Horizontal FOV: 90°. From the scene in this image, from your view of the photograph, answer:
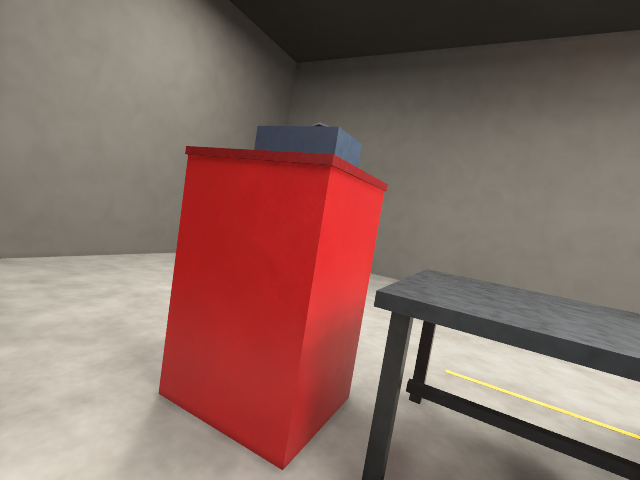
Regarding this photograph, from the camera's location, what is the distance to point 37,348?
76.28 inches

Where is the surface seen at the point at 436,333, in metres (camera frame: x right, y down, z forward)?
(1.251, 1.004, 3.453)

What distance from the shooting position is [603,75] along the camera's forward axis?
5104mm

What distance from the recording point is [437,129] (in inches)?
246.86

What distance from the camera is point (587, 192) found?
518.9 cm

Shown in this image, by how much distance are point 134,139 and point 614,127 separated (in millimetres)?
7360

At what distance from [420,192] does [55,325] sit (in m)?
5.879

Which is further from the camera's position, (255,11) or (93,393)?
(255,11)

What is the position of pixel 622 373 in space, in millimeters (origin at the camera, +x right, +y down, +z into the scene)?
(798, 352, 849)

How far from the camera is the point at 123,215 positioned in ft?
15.742

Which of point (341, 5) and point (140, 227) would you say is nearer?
point (140, 227)

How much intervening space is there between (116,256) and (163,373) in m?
3.732

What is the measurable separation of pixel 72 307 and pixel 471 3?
6429 mm

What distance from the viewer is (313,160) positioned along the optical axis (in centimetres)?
125.0

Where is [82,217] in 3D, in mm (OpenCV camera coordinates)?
(-3194, -303, 4326)

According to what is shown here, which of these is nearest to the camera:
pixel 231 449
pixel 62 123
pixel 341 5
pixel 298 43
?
pixel 231 449

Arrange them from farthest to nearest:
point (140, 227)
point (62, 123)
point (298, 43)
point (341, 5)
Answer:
point (298, 43), point (341, 5), point (140, 227), point (62, 123)

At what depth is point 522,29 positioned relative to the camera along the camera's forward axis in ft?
17.444

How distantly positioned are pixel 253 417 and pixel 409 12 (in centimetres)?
627.5

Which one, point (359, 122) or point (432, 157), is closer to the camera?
point (432, 157)

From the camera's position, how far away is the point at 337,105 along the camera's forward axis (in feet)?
23.881

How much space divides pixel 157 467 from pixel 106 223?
169.27 inches

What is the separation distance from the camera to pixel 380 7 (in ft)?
17.483
